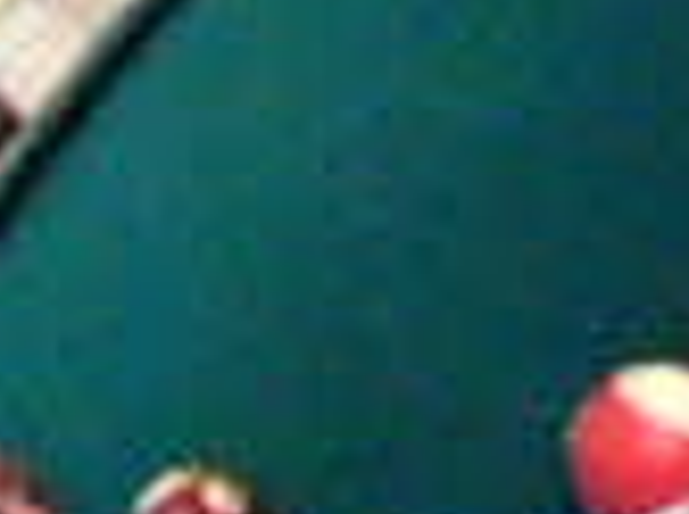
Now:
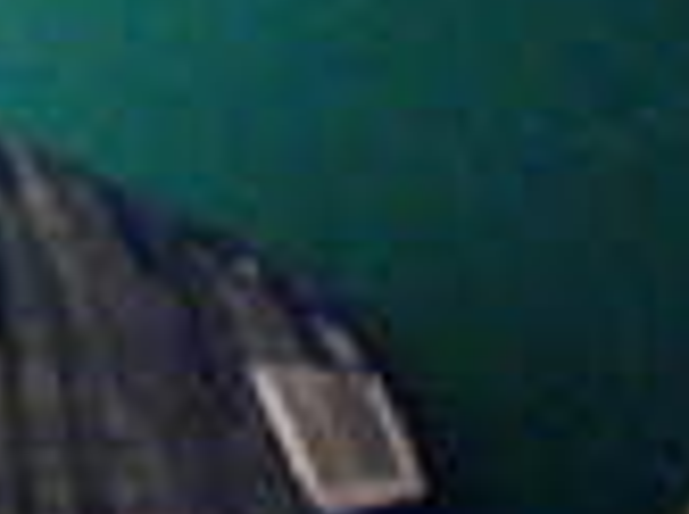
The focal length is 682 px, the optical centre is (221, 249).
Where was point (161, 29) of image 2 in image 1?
[306, 198]
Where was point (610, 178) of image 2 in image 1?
[584, 308]
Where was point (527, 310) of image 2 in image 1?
[529, 377]
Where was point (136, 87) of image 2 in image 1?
[285, 236]
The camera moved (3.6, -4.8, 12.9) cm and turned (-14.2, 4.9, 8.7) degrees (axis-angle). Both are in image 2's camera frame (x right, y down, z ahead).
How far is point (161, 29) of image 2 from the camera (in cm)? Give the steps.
Same point in image 1: (306, 198)
Lens distortion: too large to triangulate
Estimated depth ~ 33.9 cm
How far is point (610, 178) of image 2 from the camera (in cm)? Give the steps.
Same point in image 1: (584, 308)
Lens distortion: too large to triangulate
Estimated depth ~ 15.6 cm
